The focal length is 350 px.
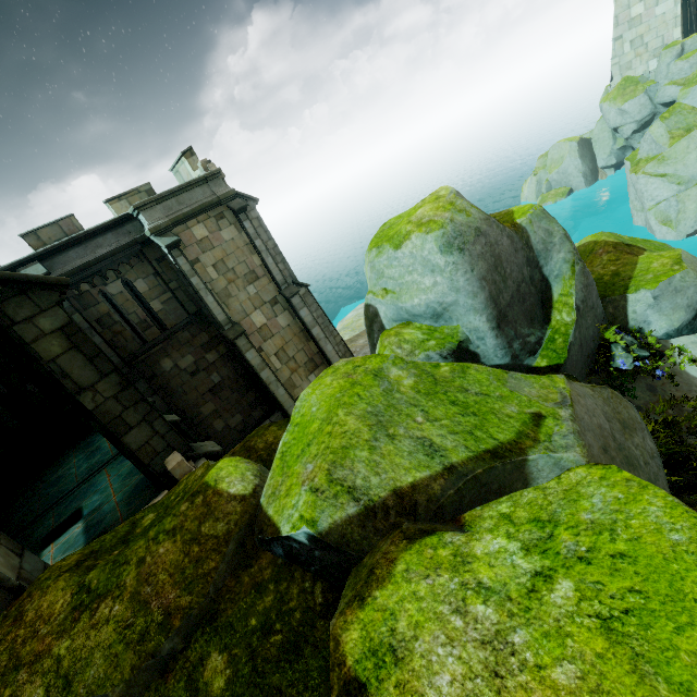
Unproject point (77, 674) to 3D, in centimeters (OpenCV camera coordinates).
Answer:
(-225, 271, 290)

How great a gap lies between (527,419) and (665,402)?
4.45 m

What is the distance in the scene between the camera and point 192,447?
771cm

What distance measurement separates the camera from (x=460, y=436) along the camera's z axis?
10.3 ft

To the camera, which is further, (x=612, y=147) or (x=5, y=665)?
(x=612, y=147)

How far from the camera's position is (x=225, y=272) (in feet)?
54.0

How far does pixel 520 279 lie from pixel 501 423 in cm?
357

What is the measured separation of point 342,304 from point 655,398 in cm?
7193

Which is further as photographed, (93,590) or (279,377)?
(279,377)

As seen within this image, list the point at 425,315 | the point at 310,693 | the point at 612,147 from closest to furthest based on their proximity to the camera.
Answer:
1. the point at 310,693
2. the point at 425,315
3. the point at 612,147

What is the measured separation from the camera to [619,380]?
6.36 m

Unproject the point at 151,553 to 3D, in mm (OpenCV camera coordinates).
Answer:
(-1984, 2072, 3518)

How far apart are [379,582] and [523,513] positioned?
3.21 ft

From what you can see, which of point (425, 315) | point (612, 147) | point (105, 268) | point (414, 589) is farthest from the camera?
point (612, 147)

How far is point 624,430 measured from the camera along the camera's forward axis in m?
3.74

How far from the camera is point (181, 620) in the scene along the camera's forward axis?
114 inches

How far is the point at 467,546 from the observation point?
213cm

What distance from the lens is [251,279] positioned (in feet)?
56.7

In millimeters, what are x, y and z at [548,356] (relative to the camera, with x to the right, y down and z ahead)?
(3412, 139, 5949)

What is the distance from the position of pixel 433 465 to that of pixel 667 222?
3228 cm

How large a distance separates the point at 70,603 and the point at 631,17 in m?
56.4

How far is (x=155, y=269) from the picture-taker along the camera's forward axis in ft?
50.9

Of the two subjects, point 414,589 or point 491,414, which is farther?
point 491,414
